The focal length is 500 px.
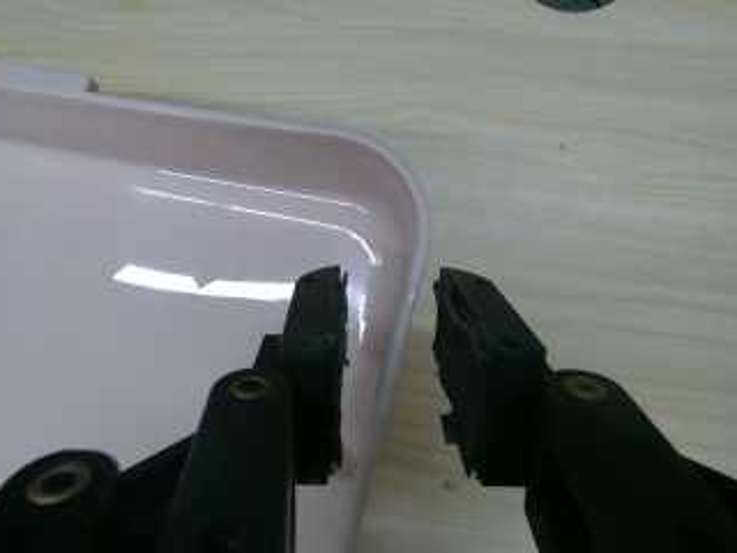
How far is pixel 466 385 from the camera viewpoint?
8.4 cm

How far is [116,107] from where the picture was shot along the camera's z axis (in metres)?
0.170

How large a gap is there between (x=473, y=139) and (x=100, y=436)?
0.192m

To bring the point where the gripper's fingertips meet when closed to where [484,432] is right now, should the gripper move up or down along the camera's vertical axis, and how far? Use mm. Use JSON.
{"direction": "down", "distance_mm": 17}

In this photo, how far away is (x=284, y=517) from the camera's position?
5.0cm

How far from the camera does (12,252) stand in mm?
206

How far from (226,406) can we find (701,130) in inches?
8.37

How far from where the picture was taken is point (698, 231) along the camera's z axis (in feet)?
0.634

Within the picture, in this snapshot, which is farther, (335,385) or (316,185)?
(316,185)

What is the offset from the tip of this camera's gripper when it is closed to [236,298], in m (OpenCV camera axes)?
(-0.055, 0.002, 0.078)

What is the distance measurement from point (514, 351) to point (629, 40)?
19.4 cm

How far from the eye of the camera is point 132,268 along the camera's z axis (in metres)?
0.198

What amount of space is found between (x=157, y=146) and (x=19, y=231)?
3.06 inches

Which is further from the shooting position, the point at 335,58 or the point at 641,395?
the point at 335,58

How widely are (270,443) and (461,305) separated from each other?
0.046 metres

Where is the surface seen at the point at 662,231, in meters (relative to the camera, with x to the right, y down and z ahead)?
(0.112, -0.017, 0.195)

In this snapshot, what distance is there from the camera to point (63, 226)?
20.5 centimetres

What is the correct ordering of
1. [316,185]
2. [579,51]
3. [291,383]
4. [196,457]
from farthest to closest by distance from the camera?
[579,51]
[316,185]
[291,383]
[196,457]

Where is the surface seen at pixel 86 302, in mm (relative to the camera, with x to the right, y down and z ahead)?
(-115, 11, 199)

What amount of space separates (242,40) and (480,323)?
213 mm

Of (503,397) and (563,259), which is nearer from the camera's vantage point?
(503,397)

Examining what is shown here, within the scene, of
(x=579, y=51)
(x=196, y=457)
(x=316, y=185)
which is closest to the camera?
(x=196, y=457)

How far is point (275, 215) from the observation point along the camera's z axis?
194mm

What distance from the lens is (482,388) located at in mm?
77

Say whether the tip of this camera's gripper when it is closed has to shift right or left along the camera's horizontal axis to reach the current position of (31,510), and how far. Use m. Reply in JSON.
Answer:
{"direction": "left", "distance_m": 0.040}

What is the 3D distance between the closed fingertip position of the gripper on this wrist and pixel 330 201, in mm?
87

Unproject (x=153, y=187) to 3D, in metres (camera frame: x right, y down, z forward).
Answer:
(-0.089, -0.037, 0.203)
